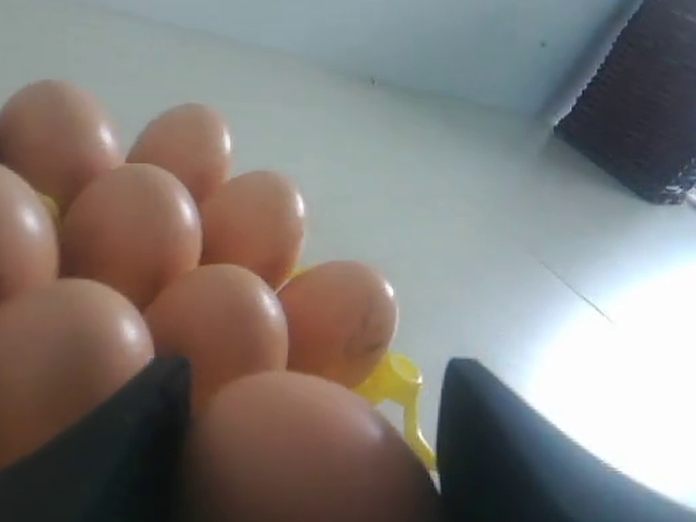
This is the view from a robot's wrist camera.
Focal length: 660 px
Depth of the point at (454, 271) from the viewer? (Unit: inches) About 18.4in from the camera.
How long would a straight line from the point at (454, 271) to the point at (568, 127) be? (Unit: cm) approx 77.4cm
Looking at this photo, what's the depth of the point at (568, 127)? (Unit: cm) 114.1cm.
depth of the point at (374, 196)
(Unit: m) 0.508m or so.
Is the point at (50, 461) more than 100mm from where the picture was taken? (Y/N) N
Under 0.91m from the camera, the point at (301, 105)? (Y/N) Y
